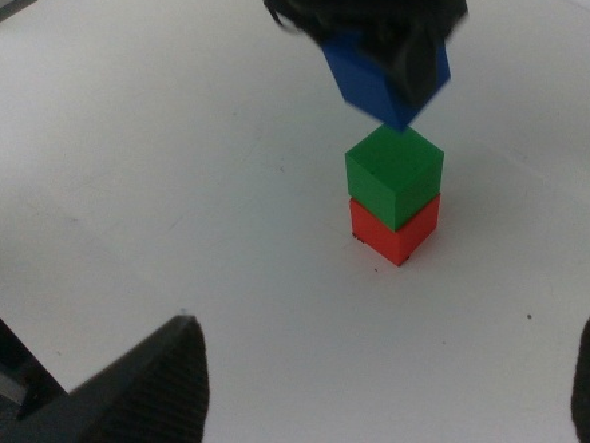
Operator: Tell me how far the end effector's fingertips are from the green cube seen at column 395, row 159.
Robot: 288 mm.
